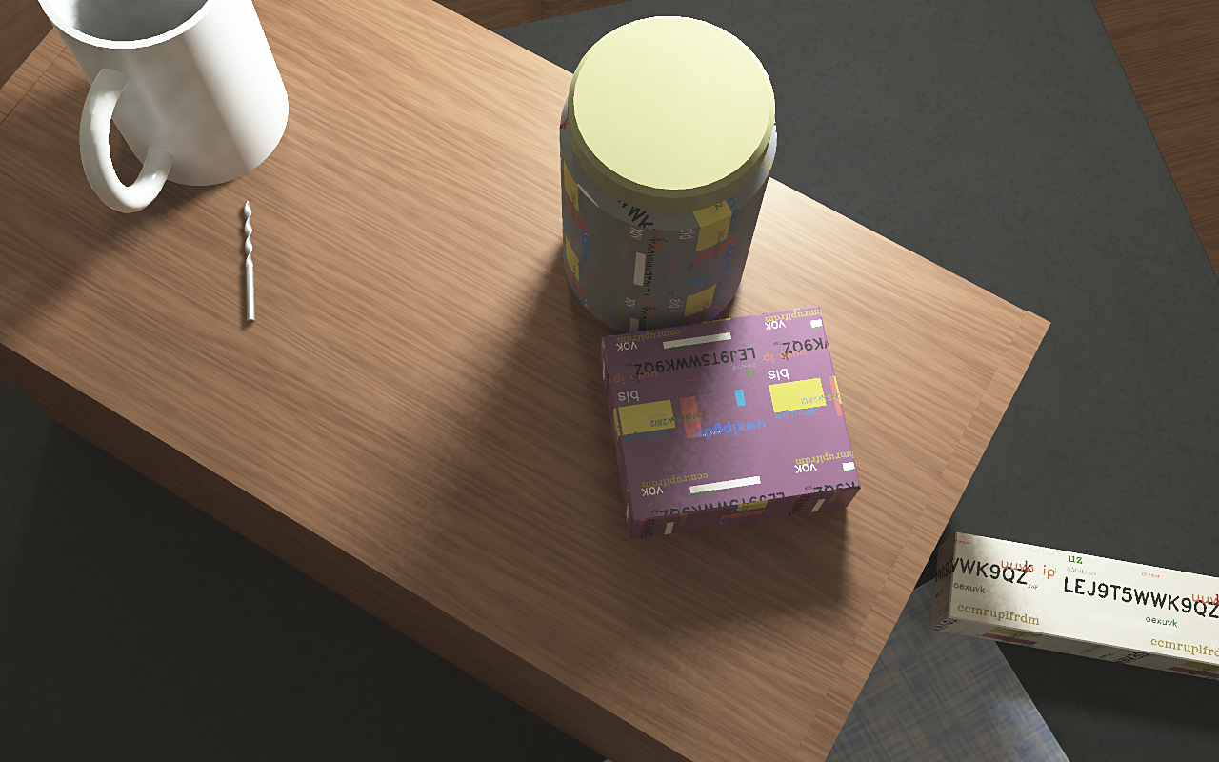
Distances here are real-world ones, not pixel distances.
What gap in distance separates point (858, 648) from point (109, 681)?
1.354 feet

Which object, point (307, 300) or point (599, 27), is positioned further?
point (599, 27)

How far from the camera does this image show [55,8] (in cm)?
49.6

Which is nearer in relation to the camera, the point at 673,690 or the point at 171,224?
the point at 673,690

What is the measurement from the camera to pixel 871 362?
55.3 centimetres

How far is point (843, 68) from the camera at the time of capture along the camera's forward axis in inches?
33.39

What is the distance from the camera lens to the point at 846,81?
84.5 cm

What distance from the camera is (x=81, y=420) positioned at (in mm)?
663

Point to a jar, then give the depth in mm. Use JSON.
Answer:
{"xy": [663, 171], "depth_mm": 441}

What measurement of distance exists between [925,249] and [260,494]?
17.44 inches

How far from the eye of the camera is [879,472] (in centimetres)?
53.7

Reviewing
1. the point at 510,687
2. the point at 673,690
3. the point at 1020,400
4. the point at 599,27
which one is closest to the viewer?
the point at 673,690

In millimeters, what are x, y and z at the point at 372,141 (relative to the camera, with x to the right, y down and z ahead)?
(-101, -102, 583)

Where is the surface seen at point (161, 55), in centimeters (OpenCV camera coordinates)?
(-16.0, -11.6, 48.5)

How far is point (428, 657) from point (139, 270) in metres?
0.269

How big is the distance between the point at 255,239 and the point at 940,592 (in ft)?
1.302

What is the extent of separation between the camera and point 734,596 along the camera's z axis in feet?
1.706

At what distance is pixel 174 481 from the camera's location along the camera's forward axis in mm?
675
